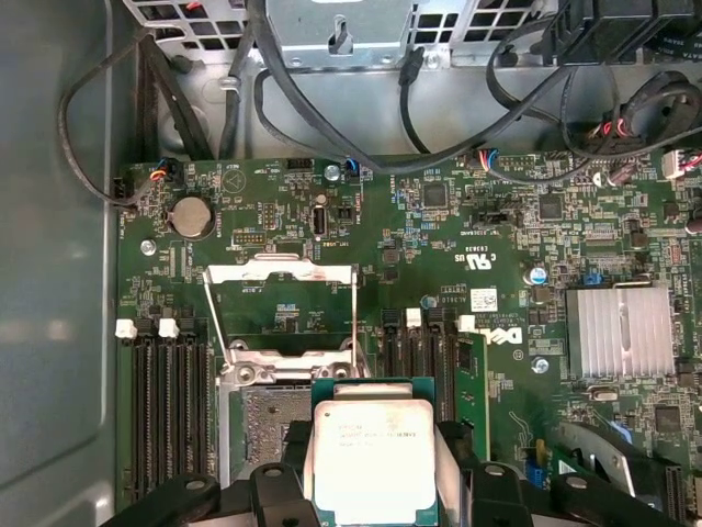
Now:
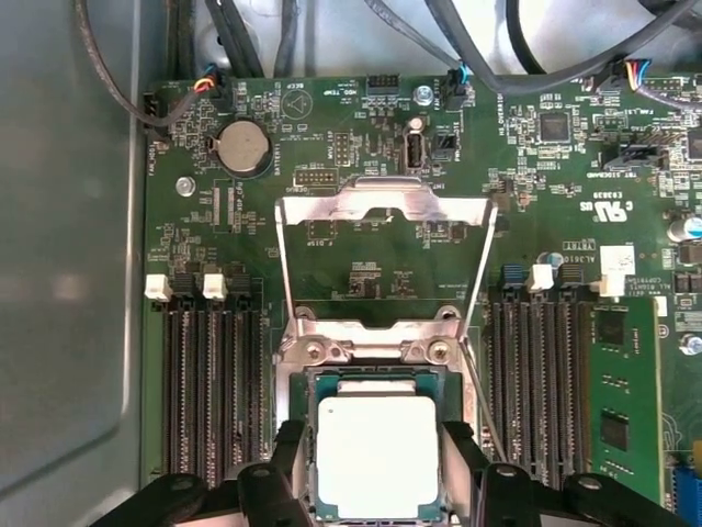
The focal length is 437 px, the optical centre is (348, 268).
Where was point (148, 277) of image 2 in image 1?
[118, 321]
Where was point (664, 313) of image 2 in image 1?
[519, 341]
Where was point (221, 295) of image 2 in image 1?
[173, 335]
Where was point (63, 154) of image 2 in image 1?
[51, 238]
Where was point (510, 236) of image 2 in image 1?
[399, 282]
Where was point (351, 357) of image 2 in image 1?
[275, 378]
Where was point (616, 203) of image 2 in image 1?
[483, 255]
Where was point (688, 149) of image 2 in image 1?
[539, 212]
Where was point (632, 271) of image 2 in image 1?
[495, 308]
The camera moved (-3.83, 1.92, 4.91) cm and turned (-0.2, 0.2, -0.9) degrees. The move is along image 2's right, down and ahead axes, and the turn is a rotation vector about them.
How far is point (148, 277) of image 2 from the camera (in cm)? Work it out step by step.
Same point in image 1: (118, 321)
Lens distortion: small
Without the rotation = (118, 321) rotated by (0.2, -0.2, 0.9) degrees = (115, 316)
Disparity in y = 316 − 277 = 39 px
Pixels from centre = 316 − 268 = 48 px
Depth = (focal length × move down − pixels from centre × move ahead) ÷ disparity = (437 × 1.92 − 48 × 4.91) ÷ 39 = (839.04 − 235.68) ÷ 39 = 603.36 ÷ 39 = 15.5 cm
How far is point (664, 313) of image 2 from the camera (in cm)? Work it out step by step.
Same point in image 1: (519, 341)
Lens distortion: small
Without the rotation = (519, 341) rotated by (0.2, -0.2, 0.9) degrees = (516, 342)
Disparity in x = 516 − 664 = -148 px
Pixels from centre = 516 − 348 = 168 px
Depth = (focal length × move right − pixels from centre × move ahead) ÷ disparity = (437 × (-3.83) − 168 × 4.91) ÷ (-148) = (-1673.71 − 824.88) ÷ (-148) = -2498.59 ÷ (-148) = 16.9 cm
